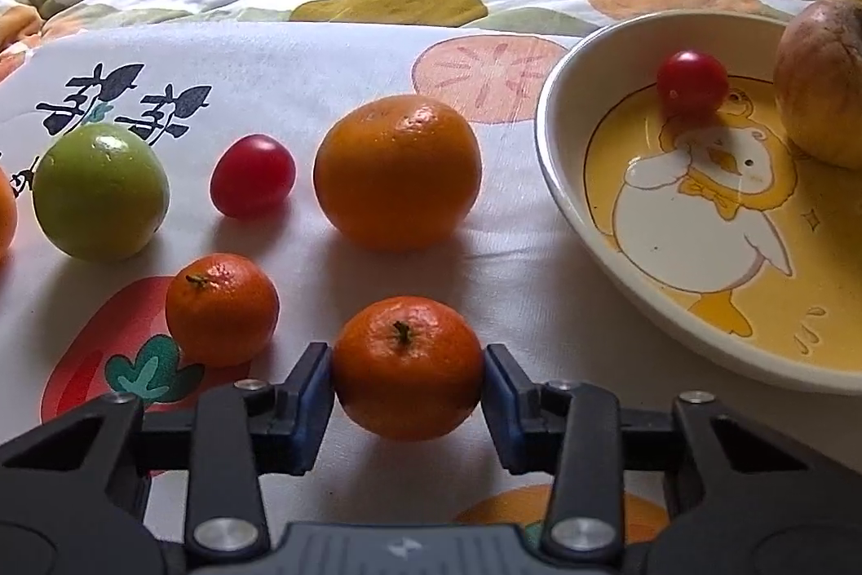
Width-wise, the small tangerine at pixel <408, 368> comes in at 3.2cm.
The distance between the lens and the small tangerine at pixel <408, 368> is 12.2cm.
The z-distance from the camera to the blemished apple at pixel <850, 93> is 17.5cm.
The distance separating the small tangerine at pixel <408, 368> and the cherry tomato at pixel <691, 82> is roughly 18.2cm.
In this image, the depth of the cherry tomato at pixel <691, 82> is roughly 22.9cm.
